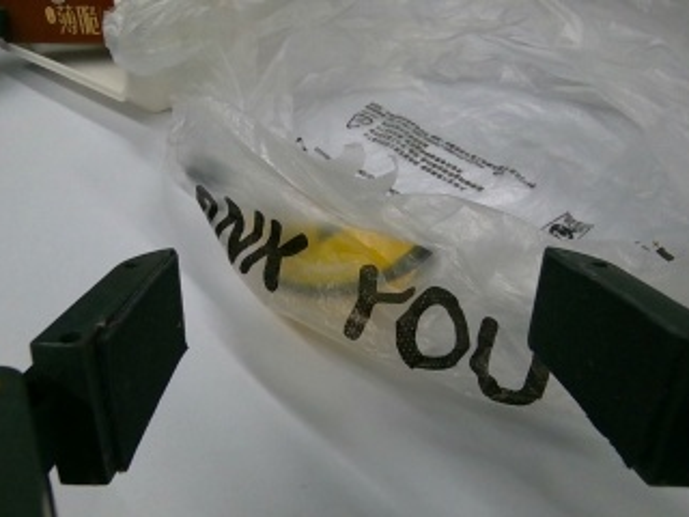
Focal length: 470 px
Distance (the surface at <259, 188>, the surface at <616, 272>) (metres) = 0.13
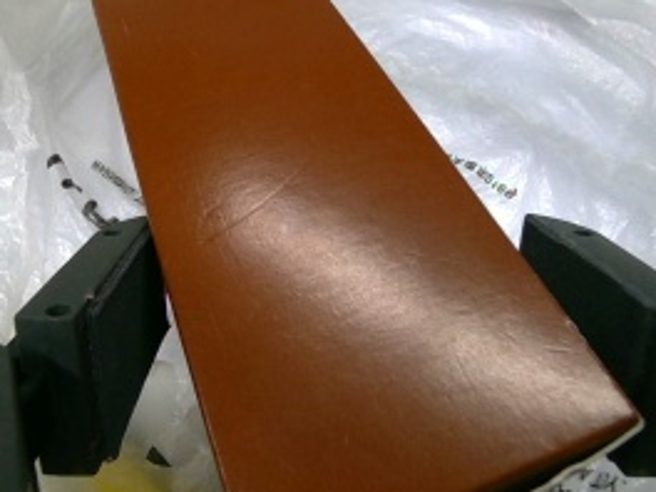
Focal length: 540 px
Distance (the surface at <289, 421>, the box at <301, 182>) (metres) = 0.04
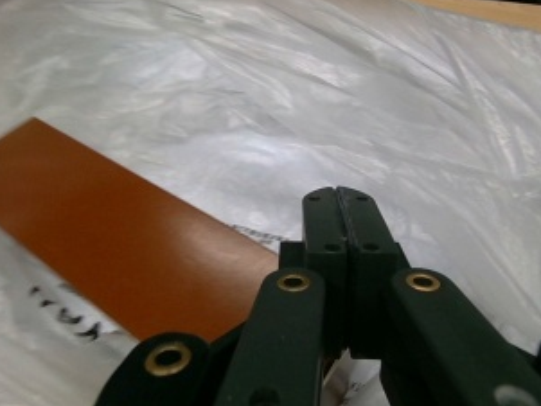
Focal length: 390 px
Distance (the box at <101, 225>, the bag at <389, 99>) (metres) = 0.19
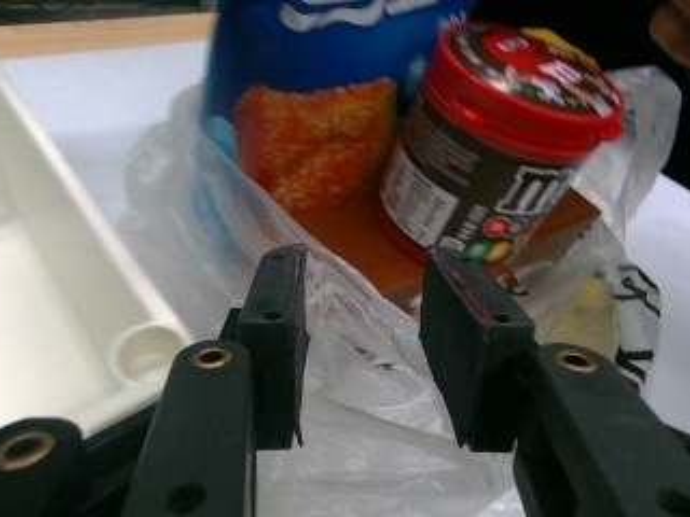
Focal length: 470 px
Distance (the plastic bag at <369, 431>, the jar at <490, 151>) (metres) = 0.11
